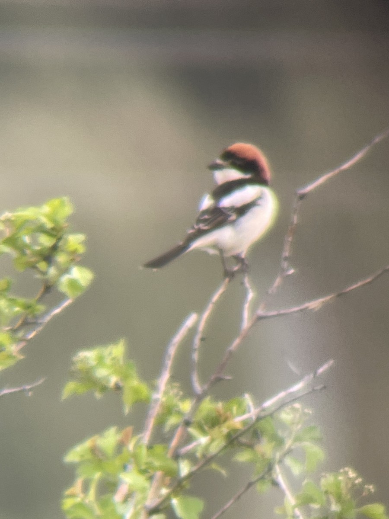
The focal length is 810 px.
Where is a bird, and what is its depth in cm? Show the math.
Position in the image: (231, 209)
Edge pixels: (156, 269), (263, 153)
Size in pixels = √((263 − 156)² + (269 − 153)²) = 158 px
Real size ≈ 15.3 cm
Depth = focal length × real size / size in pixels = 810 × 15.3 / 158 = 78.4 cm
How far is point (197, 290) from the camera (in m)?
0.789
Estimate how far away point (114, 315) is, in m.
0.786
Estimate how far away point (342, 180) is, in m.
0.834
